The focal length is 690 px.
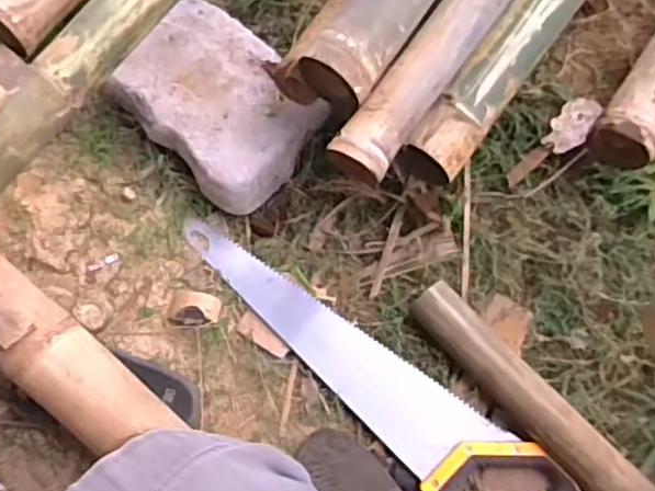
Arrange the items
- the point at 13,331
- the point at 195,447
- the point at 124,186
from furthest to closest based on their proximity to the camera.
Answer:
the point at 124,186 > the point at 13,331 > the point at 195,447

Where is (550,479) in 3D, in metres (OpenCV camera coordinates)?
(0.259, 0.273, 0.810)

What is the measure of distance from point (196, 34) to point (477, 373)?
55.2 centimetres

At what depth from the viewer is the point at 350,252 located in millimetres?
914

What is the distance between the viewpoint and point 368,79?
2.339 feet

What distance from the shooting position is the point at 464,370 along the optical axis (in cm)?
84.3

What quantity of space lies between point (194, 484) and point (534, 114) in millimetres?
737

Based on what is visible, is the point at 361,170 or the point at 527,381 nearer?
the point at 361,170

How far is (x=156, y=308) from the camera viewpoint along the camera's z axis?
85.3cm

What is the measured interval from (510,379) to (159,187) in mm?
501

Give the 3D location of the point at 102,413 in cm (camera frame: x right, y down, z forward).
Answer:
(-23.5, 17.6, 70.3)

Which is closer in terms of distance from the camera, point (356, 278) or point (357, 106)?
point (357, 106)

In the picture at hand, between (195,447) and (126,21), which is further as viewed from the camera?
(126,21)

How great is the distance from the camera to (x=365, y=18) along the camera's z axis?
2.301ft

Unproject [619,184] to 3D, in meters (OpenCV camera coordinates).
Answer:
(0.362, -0.075, 0.882)

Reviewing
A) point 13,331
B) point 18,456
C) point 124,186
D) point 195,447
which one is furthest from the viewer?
point 124,186

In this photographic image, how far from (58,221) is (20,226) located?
1.91 inches

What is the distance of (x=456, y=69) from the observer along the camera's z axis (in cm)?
75.7

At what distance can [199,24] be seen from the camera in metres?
0.904

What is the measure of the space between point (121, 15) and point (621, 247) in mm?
641

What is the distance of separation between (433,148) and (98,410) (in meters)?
0.453

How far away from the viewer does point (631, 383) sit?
0.839 m

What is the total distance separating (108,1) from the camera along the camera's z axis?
0.690 metres
